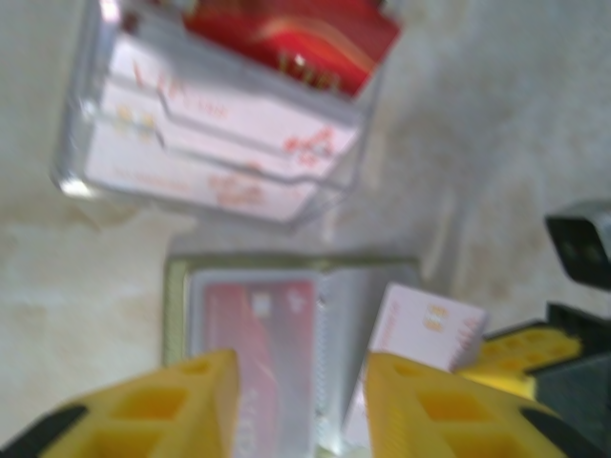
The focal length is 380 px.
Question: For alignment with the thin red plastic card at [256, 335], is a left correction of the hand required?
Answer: yes

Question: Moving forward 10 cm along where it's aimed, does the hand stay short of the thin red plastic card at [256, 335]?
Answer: no

